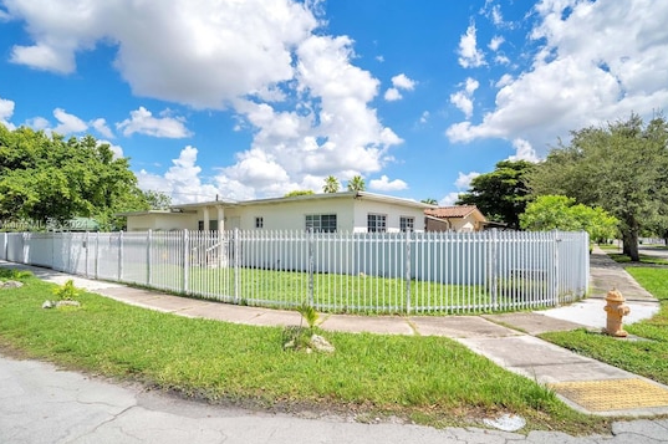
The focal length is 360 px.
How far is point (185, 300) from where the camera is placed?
9056 mm

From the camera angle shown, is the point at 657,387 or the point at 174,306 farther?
the point at 174,306

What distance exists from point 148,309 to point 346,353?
526 cm

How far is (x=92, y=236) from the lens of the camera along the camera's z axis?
13326 millimetres

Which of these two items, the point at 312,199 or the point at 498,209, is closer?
the point at 312,199

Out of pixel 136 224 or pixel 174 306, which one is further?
pixel 136 224

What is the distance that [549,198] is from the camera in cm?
1361

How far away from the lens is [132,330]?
6148 mm

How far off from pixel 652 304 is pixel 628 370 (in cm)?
578

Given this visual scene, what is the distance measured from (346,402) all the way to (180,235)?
7.36m

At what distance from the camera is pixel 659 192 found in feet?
64.2

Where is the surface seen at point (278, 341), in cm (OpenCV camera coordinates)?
(-85, 182, 548)

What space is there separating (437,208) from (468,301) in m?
17.9

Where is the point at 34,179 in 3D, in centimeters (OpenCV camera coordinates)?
(-1039, -146, 1236)

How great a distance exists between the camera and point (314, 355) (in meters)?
4.92

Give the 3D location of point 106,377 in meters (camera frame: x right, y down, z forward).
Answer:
(-2.79, 1.91, 4.37)

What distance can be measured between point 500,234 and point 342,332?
4.38m

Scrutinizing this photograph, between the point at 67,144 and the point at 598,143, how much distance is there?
28.0m

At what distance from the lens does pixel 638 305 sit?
879 centimetres

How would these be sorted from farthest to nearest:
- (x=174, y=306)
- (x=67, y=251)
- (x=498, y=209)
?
(x=498, y=209) > (x=67, y=251) > (x=174, y=306)

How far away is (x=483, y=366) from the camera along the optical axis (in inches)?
180

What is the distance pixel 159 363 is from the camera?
459 centimetres

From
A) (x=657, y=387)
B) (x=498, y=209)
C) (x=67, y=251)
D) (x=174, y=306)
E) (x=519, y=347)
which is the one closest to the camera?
(x=657, y=387)
